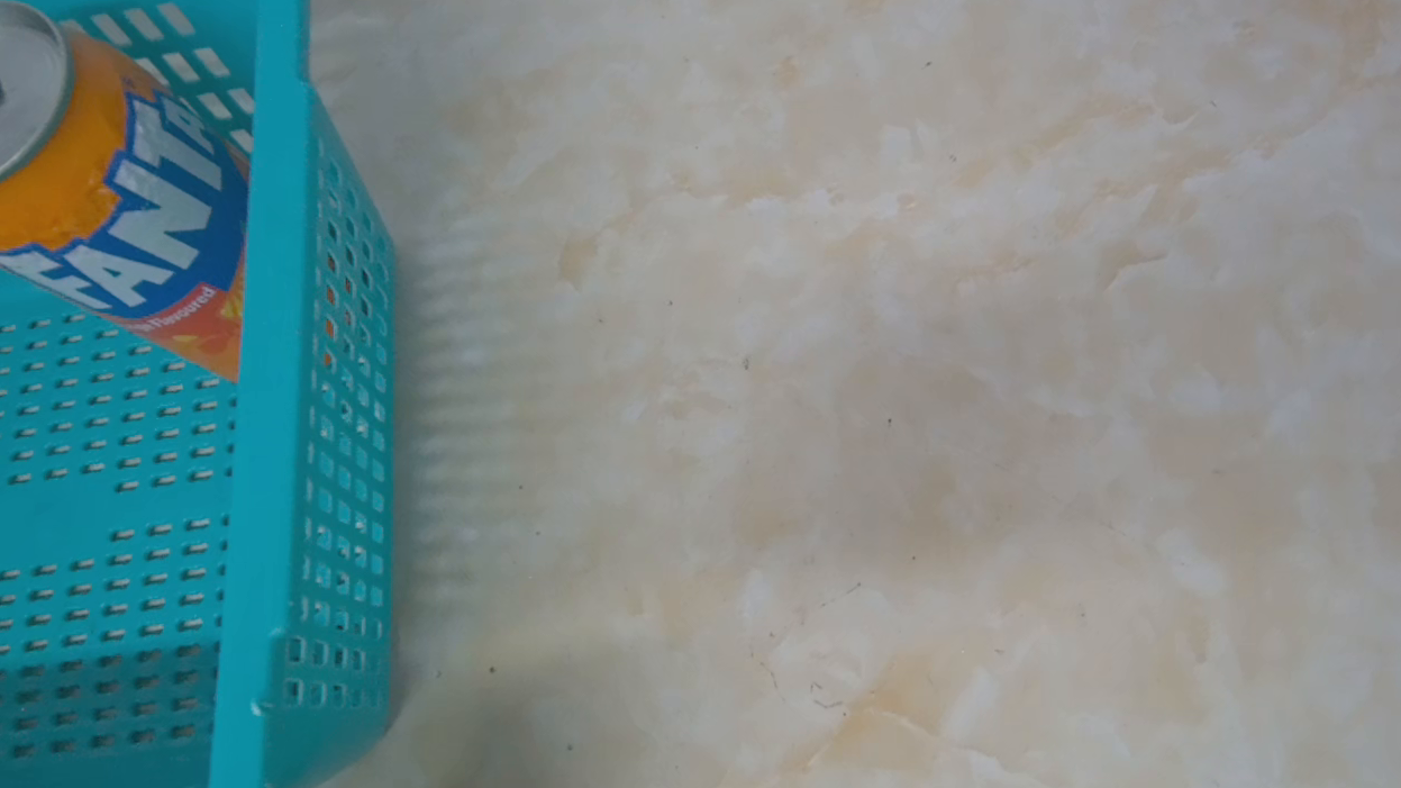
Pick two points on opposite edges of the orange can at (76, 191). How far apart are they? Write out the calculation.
Physical size ≈ 6.1 cm
Edge pixels: (32, 280), (139, 65)
Size in the image = √((139 - 32)² + (280 - 65)²) = 240 px
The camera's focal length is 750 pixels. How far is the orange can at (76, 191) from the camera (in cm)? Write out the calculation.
Depth = focal length × physical size / size in the image = 750 × 6.1 / 240 = 19.1 cm
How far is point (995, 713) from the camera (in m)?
0.25
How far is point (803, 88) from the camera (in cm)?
30.6
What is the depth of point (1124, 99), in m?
0.29
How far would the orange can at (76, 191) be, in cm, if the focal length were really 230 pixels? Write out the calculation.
Depth = focal length × physical size / size in the image = 230 × 6.1 / 240 = 5.8 cm
